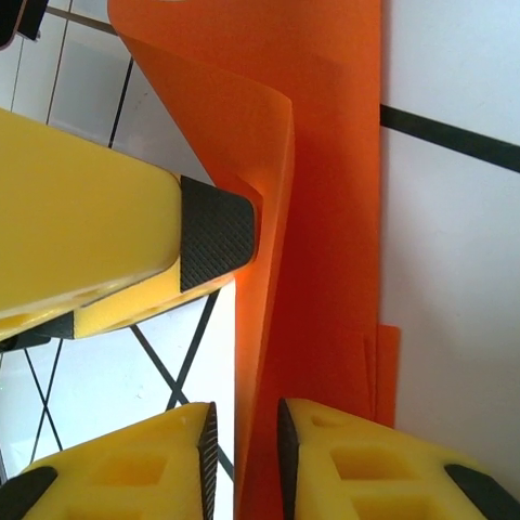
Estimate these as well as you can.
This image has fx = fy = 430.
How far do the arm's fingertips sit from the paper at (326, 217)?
Roughly 48 mm.

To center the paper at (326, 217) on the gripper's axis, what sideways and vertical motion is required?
Right: 17 mm, up: 39 mm.

